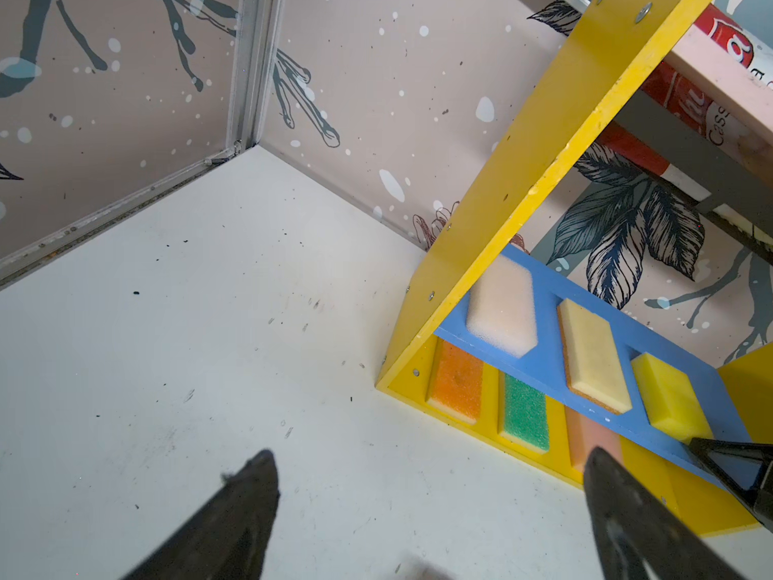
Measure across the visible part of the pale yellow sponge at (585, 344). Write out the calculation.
Real size ~ 12.0 cm
Edge pixels: (574, 302), (603, 407)
Size in pixels = sqrt((603 - 574)**2 + (407 - 302)**2) = 109 px
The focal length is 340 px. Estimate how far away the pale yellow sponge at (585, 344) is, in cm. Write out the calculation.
Depth = focal length * real size / size in pixels = 340 * 12.0 / 109 = 37.4 cm
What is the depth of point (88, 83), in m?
0.360
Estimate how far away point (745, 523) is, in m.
0.446
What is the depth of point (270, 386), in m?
0.370
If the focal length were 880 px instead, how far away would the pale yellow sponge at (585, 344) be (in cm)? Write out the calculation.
Depth = focal length * real size / size in pixels = 880 * 12.0 / 109 = 96.9 cm
